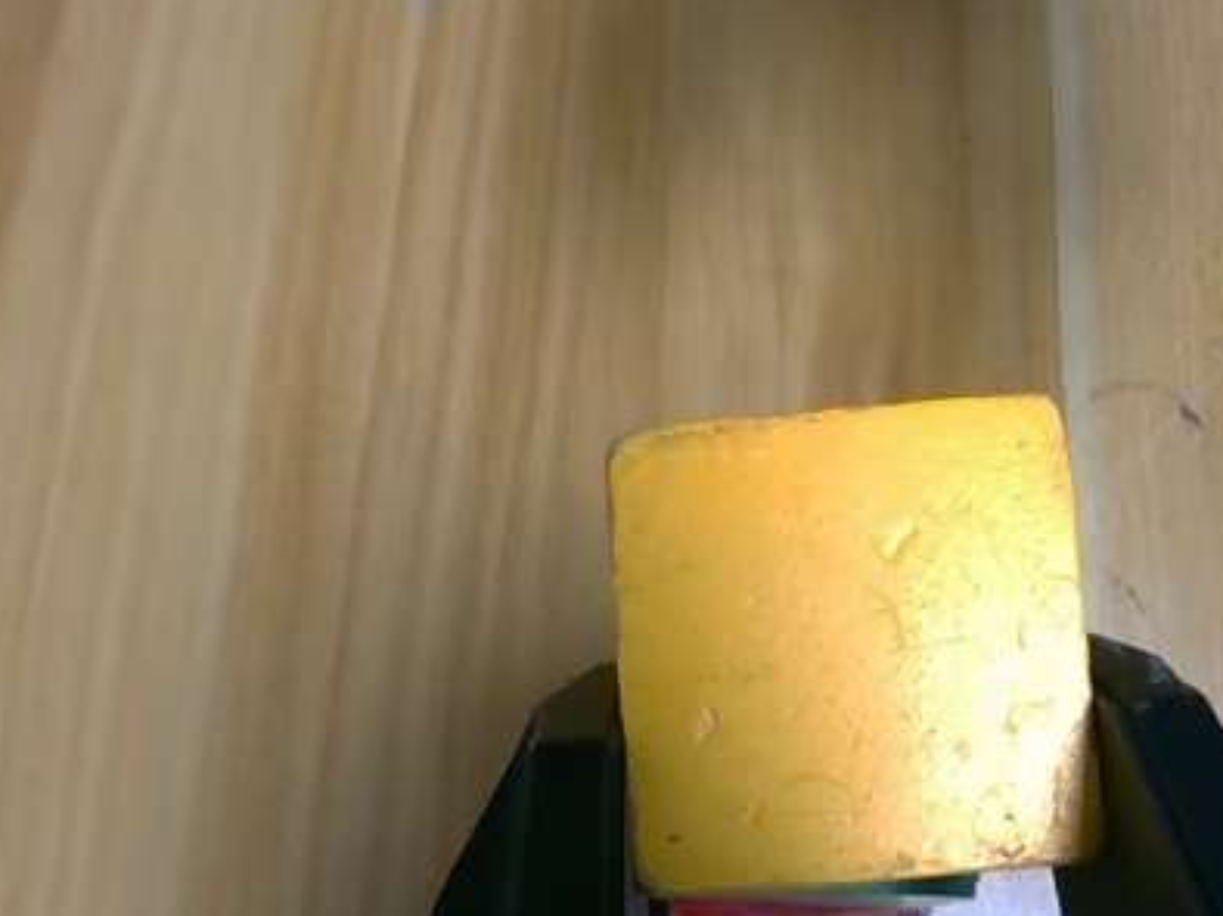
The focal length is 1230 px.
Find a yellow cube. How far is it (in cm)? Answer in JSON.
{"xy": [848, 585], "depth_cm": 10.7}
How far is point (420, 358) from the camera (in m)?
0.249
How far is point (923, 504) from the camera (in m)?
0.108
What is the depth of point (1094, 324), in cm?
24.9
